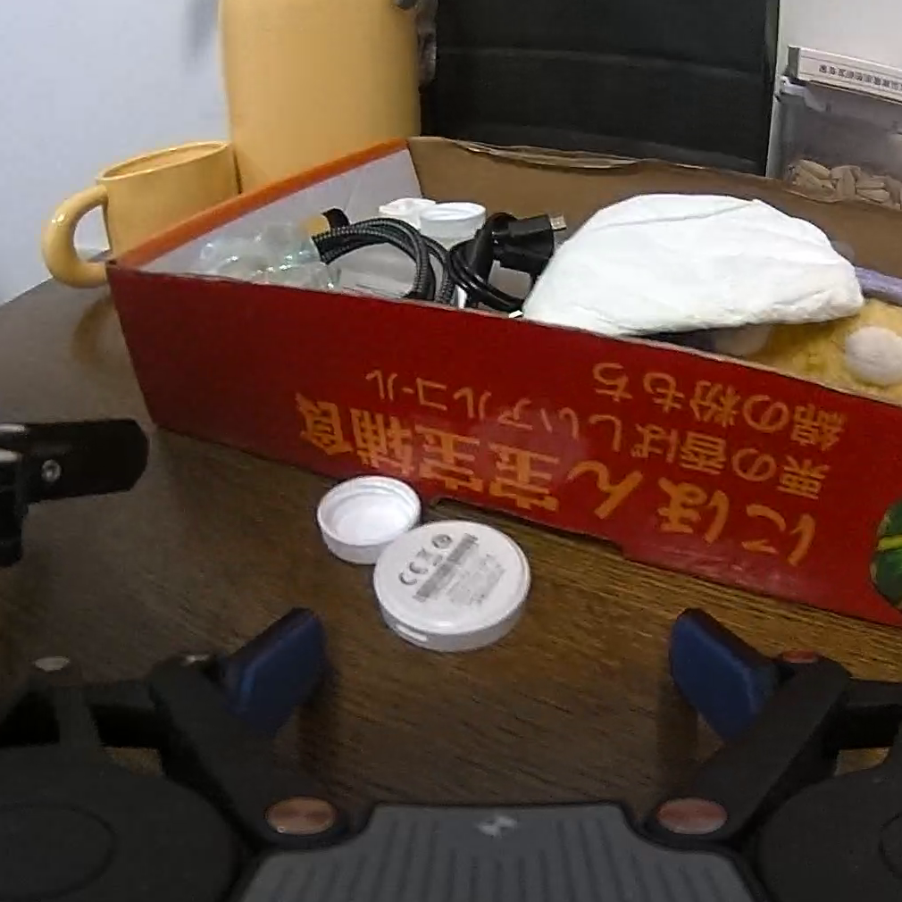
If this photo were rotated 180 degrees, would the yellow plush end up right of centre? Answer: No
If this photo were mirrored left-to-right, would the yellow plush appear on the left or right of the white cap near (370,519)? Answer: Left
Mirror this picture across its vertical midline: is the folded white cloth near (696,276) now right or left of centre? Answer: Left
